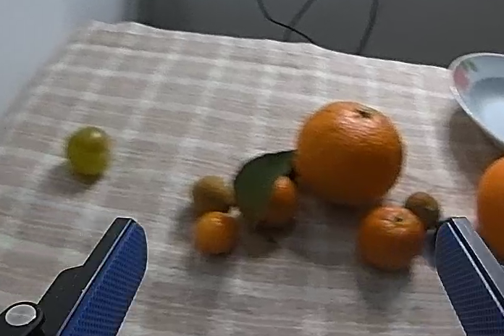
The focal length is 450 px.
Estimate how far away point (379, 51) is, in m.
0.778
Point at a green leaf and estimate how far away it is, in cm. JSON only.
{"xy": [257, 177], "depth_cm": 25.6}
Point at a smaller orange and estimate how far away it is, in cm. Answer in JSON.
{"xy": [217, 232], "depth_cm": 24.4}
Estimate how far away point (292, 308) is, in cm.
22.7
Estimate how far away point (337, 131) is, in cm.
27.6
